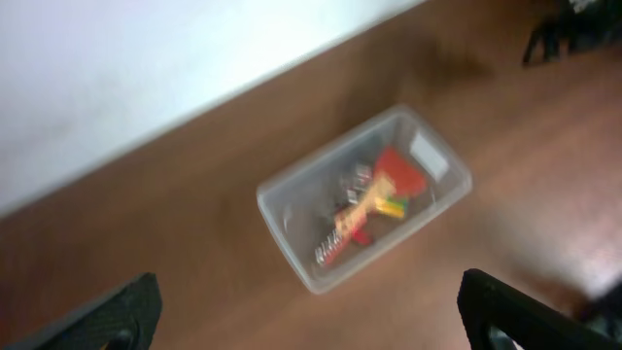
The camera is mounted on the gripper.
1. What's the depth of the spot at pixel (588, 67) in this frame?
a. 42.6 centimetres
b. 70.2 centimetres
b
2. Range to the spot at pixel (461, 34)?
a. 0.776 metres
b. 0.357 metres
a
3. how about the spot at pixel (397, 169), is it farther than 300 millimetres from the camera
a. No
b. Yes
b
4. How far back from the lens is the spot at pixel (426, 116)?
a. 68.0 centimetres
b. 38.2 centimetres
a
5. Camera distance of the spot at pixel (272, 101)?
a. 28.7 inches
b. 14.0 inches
a
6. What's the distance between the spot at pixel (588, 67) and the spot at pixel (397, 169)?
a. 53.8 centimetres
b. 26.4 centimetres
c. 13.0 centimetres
a
